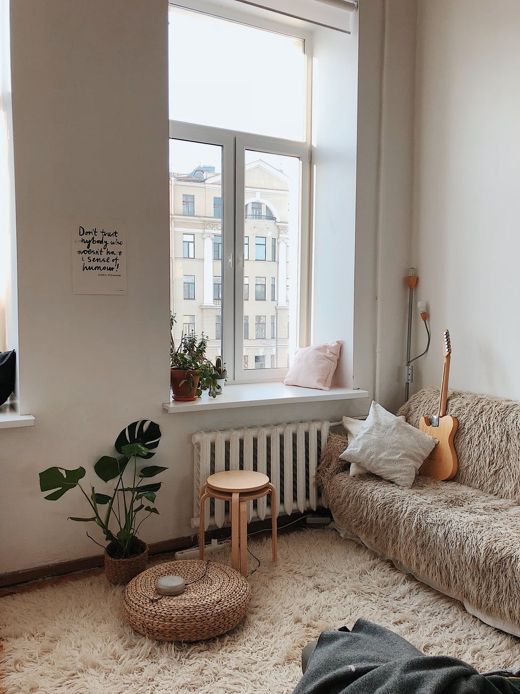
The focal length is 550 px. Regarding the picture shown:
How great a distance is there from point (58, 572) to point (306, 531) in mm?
1236

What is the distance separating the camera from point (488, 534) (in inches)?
80.4

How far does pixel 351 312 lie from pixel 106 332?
4.52ft

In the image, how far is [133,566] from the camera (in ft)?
7.62

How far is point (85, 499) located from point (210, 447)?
0.61 m

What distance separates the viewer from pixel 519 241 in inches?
104

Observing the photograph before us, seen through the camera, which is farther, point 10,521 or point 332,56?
point 332,56

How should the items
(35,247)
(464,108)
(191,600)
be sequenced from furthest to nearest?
(464,108) → (35,247) → (191,600)

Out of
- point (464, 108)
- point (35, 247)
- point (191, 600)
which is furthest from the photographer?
point (464, 108)

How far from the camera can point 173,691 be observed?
1.72 metres

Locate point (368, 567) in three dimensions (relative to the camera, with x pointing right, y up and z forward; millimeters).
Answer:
(492, -1000, 2502)

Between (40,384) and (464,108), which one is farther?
(464,108)

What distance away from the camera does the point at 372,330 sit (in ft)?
10.5

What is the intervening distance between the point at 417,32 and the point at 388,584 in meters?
2.98

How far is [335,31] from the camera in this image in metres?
3.16

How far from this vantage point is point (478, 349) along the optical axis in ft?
9.39

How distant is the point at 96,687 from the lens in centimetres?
173

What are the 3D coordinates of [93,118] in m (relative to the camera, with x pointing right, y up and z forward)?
(-0.72, 0.99, 2.38)

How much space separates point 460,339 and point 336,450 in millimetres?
898

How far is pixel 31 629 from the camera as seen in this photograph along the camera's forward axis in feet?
6.61

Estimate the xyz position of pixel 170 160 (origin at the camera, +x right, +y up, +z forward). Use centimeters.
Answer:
(-49, 101, 298)

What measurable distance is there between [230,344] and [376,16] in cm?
200

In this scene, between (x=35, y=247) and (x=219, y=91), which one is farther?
(x=219, y=91)
